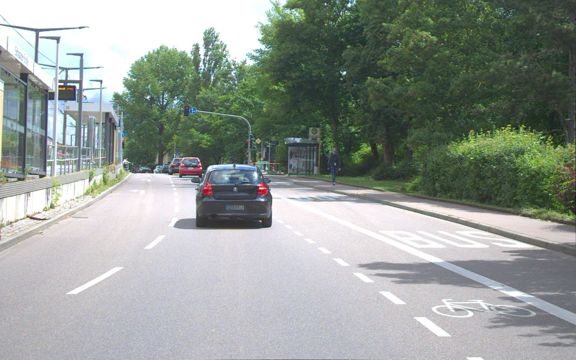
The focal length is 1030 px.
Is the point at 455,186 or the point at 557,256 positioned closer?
the point at 557,256

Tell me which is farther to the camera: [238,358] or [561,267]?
[561,267]

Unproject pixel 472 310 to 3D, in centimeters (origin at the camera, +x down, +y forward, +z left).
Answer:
(138, 1069, -194)

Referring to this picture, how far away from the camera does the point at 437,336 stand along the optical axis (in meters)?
9.04

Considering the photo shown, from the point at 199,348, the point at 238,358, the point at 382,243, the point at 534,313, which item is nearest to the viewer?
the point at 238,358

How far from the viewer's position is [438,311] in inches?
414

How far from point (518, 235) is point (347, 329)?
1192 centimetres

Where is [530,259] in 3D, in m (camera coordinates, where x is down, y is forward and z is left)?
(1.31, 16.31, -3.87)

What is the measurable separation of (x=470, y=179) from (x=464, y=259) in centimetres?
1720

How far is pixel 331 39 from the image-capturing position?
69.8m

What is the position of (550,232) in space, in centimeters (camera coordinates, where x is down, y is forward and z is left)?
(113, 2078, -535)

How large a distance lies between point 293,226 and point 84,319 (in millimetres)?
13987

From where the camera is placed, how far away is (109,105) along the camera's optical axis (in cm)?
5183

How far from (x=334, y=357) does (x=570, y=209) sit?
751 inches

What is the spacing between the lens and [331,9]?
68714 mm

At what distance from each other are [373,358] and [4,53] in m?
13.9

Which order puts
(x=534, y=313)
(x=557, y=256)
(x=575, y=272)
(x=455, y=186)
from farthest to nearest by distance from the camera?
(x=455, y=186) > (x=557, y=256) > (x=575, y=272) > (x=534, y=313)

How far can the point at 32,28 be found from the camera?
67.5 meters

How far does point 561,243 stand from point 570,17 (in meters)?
25.1

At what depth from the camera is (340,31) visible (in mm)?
67715

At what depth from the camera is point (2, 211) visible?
1932 centimetres

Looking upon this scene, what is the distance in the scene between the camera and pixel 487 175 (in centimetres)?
3098

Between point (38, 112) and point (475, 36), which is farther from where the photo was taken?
point (475, 36)
